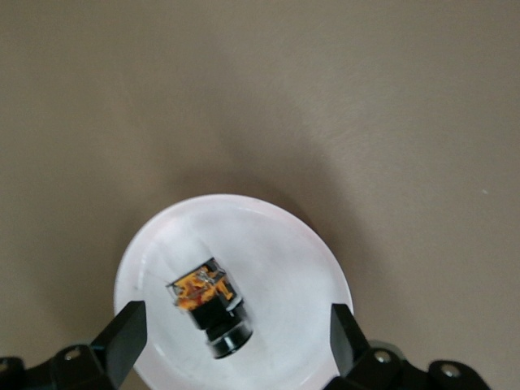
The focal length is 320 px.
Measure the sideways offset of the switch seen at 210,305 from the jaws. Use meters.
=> 0.025 meters to the left.
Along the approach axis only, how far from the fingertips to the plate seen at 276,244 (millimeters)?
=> 74 millimeters.
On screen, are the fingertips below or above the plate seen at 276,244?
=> Below.
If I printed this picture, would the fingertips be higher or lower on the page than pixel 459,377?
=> Higher.
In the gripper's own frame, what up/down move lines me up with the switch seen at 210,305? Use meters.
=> 0.025 meters down.
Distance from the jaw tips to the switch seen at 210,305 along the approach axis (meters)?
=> 0.058 meters.
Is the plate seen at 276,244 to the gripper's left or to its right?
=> Right.
